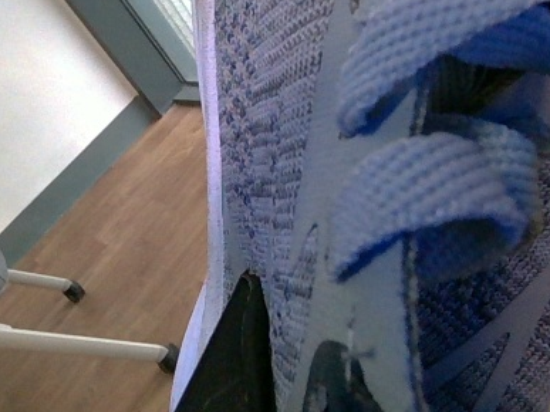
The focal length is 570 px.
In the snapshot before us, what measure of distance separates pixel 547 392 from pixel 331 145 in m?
0.051

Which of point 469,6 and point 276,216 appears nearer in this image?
point 469,6

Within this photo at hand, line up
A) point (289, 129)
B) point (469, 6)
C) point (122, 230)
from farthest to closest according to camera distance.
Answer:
point (122, 230)
point (289, 129)
point (469, 6)

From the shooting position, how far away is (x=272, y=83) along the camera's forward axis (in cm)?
8.9

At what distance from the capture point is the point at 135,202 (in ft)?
5.036

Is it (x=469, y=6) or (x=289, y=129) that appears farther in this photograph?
(x=289, y=129)

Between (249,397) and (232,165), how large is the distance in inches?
1.83

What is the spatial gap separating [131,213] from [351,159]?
1.491 metres

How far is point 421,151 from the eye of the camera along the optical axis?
6.1 centimetres

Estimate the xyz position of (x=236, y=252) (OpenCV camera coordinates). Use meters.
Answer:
(-0.007, 0.008, 0.104)

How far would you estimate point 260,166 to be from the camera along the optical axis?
0.092 m

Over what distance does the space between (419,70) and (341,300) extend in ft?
0.088

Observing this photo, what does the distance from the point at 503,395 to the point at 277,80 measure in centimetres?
5.7

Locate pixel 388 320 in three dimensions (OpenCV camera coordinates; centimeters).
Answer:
(1.2, 1.2, 6.1)

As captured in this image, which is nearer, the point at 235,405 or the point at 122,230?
the point at 235,405

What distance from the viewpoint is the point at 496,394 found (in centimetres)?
8.7

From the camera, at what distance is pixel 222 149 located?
0.109 metres

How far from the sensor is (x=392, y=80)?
0.209ft

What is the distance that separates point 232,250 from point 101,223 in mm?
1522

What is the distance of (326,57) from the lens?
77mm

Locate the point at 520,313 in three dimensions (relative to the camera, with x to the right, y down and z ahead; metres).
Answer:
(0.035, 0.015, 0.087)

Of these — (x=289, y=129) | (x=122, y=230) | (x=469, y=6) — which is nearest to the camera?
(x=469, y=6)

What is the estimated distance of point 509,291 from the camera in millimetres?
85
